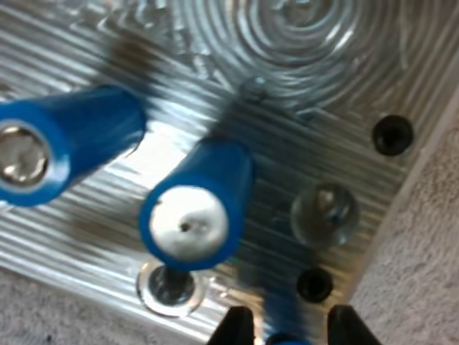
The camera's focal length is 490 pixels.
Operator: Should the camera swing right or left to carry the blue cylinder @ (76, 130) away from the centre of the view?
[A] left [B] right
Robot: [B]
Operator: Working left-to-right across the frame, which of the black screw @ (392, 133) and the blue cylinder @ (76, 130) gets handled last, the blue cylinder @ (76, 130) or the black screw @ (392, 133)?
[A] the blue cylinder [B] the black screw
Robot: [B]
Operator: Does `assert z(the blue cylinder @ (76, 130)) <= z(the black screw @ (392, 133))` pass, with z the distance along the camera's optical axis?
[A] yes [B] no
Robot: [A]
